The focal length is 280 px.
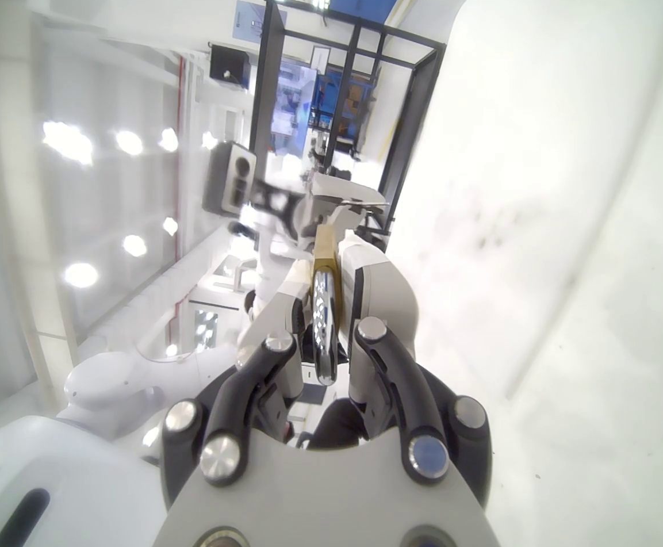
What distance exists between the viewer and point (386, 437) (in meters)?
0.065

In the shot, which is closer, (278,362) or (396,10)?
(278,362)

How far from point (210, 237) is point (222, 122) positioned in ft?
7.583

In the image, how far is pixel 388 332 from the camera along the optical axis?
8.8 centimetres

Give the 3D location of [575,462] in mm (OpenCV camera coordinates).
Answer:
(151, 118, 158)

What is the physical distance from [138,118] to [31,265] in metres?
2.507

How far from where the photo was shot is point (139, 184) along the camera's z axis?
4.251 m

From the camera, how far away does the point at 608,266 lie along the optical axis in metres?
0.162

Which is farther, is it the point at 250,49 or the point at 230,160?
the point at 250,49

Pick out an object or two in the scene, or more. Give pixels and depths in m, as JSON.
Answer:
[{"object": "padlock", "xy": [322, 266], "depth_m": 0.118}]

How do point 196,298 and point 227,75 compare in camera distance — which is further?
point 196,298

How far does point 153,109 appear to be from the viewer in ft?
13.603

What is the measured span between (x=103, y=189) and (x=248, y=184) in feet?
15.463

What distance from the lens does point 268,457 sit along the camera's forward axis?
0.059m

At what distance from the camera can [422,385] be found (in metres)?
0.074

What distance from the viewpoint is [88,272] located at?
371.5 cm

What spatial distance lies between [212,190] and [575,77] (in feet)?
1.038

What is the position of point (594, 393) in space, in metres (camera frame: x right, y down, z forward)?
(0.160, 0.073, 0.157)
